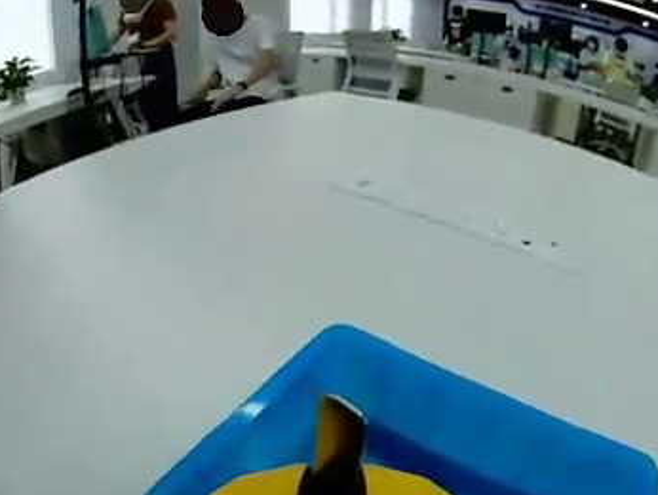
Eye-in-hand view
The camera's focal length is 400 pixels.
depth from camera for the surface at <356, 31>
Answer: 265.4 cm
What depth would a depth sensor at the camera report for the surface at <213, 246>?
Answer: 35.2 cm
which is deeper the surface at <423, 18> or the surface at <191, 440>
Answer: the surface at <423, 18>
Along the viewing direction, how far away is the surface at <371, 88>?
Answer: 280.4 cm
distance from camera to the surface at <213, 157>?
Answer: 57.5 cm
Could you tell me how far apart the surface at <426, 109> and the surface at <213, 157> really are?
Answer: 59.8 cm
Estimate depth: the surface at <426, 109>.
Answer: 94.8 cm
